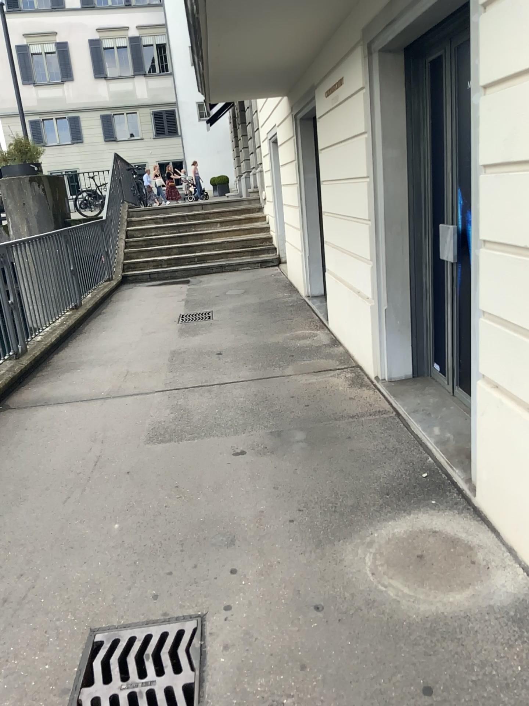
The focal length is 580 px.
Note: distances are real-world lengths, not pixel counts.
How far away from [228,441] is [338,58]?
2721mm

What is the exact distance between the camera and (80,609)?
85.0 inches

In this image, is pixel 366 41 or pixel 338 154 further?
pixel 338 154

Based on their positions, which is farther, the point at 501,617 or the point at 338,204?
the point at 338,204

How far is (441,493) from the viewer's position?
8.68 feet

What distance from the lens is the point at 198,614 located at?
81.7 inches

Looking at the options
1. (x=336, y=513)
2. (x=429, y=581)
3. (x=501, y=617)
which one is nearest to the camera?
(x=501, y=617)

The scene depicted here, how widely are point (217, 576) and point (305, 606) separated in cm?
39

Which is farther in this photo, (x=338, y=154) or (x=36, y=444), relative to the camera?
(x=338, y=154)

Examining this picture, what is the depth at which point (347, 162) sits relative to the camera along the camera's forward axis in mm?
4242

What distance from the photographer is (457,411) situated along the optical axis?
349cm

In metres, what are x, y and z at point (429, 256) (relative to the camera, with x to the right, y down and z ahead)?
(1.06, -0.57, 3.74)

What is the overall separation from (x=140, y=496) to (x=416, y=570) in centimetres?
140

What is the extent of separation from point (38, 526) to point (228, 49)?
368cm

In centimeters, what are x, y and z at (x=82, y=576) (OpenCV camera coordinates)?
(-72, 93, 234)

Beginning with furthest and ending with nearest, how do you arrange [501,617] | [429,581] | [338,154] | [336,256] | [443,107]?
[336,256]
[338,154]
[443,107]
[429,581]
[501,617]

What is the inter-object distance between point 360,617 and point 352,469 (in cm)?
105

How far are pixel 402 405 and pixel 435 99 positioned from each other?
1796 millimetres

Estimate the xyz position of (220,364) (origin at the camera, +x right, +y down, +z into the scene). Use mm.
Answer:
(-360, 158, 4910)

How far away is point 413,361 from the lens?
4.00 metres

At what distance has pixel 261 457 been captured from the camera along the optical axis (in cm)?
320

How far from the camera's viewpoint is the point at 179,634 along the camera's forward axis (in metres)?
2.03

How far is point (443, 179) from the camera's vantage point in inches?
133
